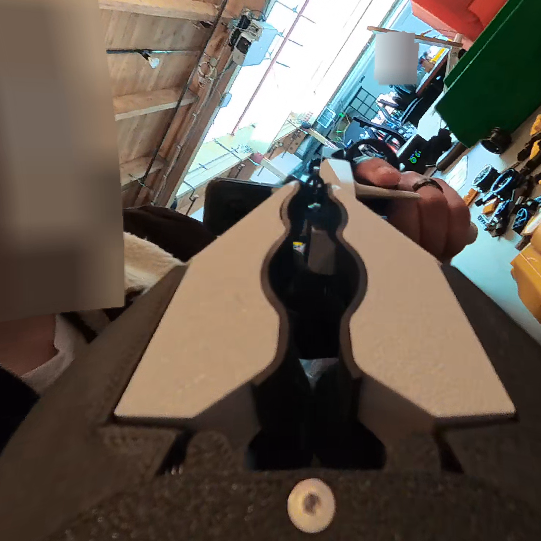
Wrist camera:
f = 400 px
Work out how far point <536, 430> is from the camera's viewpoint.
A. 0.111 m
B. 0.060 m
B
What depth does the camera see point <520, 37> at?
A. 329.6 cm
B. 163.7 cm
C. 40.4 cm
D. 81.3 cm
C
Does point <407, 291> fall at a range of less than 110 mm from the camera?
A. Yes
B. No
A
